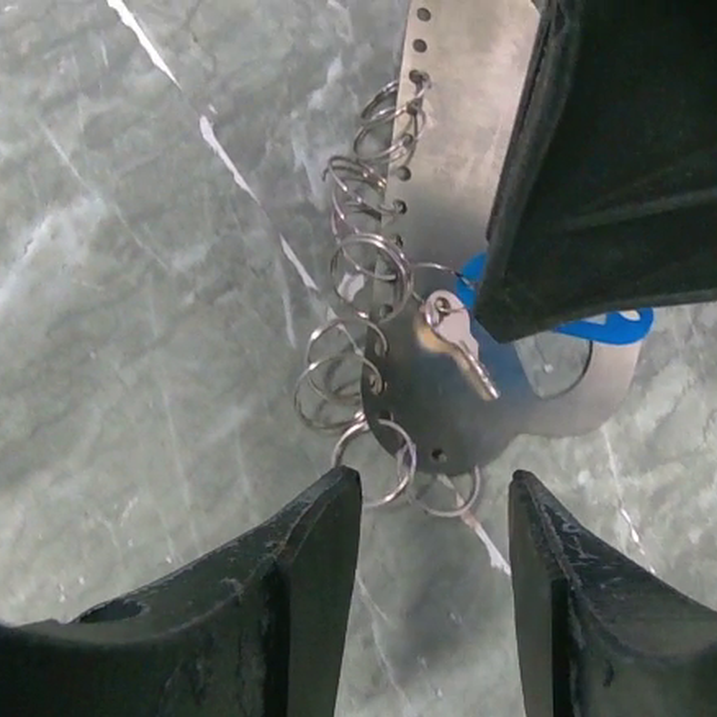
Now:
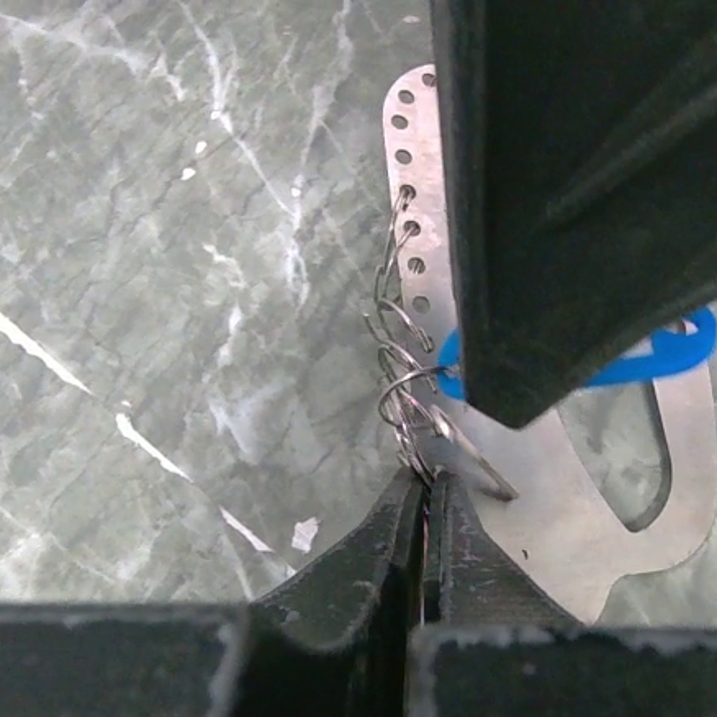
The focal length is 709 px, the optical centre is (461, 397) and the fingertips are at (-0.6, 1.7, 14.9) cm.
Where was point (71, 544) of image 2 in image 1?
[132, 220]
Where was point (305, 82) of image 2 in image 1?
out of view
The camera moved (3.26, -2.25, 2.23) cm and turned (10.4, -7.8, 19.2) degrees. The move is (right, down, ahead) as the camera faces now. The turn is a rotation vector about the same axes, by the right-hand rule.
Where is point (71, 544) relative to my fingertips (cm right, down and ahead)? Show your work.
Match in image 1: (132, 220)
Lens distortion: small
With the camera's turn undone = (132, 220) rotated by (-10.4, 7.8, -19.2) degrees = (229, 449)
Disparity in x = 229 - 71 = 158 px
Pixels from centre = 229 - 461 = -232 px
Depth = (focal length * move right - pixels from centre * move ahead) / disparity = (709 * 3.26 - (-232) * 2.23) / 158 = (2311.34 - (-517.36)) / 158 = 2828.7 / 158 = 17.9 cm
Right of the camera ≈ -10.0 cm
Down from the camera ≈ 3.7 cm
From the fingertips = (right, down, depth) - fingertips = (-10.0, 3.7, 17.9) - (-0.6, 1.7, 14.9) = (-9.4, 2.0, 3.0) cm
Between the fingers? no
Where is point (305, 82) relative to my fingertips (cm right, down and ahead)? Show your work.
Match in image 1: out of view, so can't triangulate
Estimated depth ≈ 23.2 cm
Right of the camera = (x - centre x) * depth / focal length = (305 - 461) * 23.2 / 709 = -5.1 cm
Down from the camera = (y - centre y) * depth / focal length = (82 - 397) * 23.2 / 709 = -10.3 cm
From the fingertips = (right, down, depth) - fingertips = (-5.1, -10.3, 23.2) - (-0.6, 1.7, 14.9) = (-4.5, -12.0, 8.3) cm
Between the fingers? no
